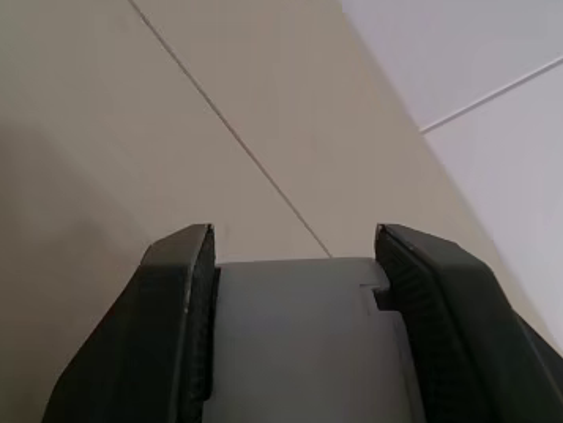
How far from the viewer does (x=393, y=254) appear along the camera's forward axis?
8.7 cm

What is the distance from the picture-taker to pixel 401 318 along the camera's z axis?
0.272ft

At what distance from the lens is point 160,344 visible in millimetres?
63

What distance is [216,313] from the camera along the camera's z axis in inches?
3.28

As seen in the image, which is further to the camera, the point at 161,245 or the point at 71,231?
the point at 71,231

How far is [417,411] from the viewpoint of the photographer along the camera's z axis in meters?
0.072

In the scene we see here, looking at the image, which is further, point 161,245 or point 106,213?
point 106,213

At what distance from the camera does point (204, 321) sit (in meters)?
0.078

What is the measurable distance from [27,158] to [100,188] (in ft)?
0.076

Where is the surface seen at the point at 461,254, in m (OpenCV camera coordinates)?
(0.023, 0.005, 0.081)

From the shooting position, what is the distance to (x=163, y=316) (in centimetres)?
6.7

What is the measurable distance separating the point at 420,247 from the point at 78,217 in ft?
0.304

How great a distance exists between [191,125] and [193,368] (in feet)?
0.575

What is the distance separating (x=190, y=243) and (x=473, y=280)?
3.6 cm

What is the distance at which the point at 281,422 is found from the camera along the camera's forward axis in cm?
7.1

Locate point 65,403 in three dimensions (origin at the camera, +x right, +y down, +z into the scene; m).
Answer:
(-0.021, 0.018, 0.059)

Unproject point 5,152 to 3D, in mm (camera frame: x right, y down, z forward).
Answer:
(-62, -13, 135)

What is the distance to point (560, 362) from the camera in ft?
0.214

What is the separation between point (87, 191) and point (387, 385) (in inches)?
4.08
